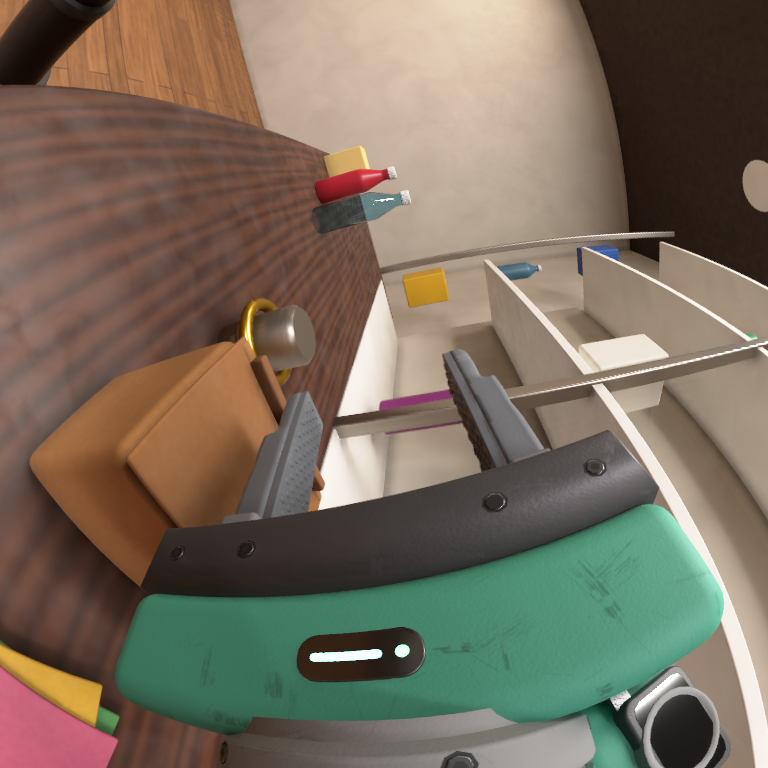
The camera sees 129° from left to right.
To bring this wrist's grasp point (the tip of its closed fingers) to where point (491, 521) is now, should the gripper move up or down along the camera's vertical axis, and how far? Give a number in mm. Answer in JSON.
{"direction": "down", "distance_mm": 20}

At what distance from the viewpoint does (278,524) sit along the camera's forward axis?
6.6 centimetres

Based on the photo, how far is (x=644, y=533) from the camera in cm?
3.8

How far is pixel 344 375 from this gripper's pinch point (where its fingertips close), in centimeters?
60.2

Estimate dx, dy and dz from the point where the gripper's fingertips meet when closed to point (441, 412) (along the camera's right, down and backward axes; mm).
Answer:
(102, 46, -431)

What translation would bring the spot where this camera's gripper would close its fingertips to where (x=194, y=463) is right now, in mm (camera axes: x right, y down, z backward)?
(-73, 28, 35)

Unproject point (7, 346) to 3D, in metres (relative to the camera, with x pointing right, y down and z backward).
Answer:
(-0.215, -0.021, -0.107)

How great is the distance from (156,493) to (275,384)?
9.5 centimetres

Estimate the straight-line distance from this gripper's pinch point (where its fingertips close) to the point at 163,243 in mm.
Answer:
263

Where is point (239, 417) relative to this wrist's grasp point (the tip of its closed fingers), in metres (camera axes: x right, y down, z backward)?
(-0.068, 0.013, -0.002)

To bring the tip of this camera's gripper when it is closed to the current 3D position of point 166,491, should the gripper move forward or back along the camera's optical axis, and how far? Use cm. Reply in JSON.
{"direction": "back", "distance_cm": 5.3}

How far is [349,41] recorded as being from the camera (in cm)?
184.3

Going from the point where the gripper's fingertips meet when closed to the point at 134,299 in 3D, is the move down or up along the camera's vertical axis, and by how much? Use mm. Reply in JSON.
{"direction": "up", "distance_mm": 71}

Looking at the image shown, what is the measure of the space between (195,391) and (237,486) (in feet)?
0.157

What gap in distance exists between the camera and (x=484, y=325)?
160.0 centimetres

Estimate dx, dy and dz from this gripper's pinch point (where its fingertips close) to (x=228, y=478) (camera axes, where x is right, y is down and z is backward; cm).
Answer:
(-6.7, 3.9, 1.6)

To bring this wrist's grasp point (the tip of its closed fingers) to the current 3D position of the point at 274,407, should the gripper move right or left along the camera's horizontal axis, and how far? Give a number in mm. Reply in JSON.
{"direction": "left", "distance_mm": 60}

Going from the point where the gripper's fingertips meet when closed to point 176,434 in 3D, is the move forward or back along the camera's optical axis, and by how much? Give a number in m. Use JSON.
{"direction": "back", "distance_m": 0.041}

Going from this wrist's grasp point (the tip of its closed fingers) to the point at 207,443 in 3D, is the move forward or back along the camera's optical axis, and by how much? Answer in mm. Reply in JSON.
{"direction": "back", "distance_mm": 25}

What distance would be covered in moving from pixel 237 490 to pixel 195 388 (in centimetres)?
5.0
